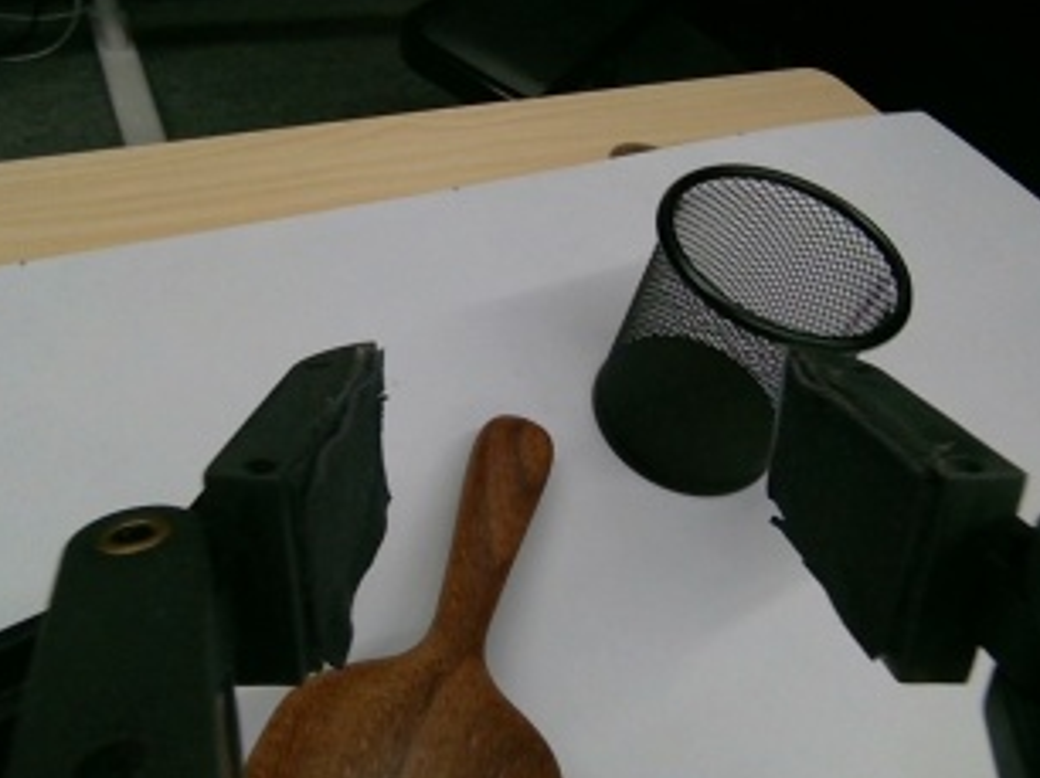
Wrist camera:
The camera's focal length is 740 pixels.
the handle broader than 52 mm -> no
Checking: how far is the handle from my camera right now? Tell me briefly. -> Somewhere near 264 mm.
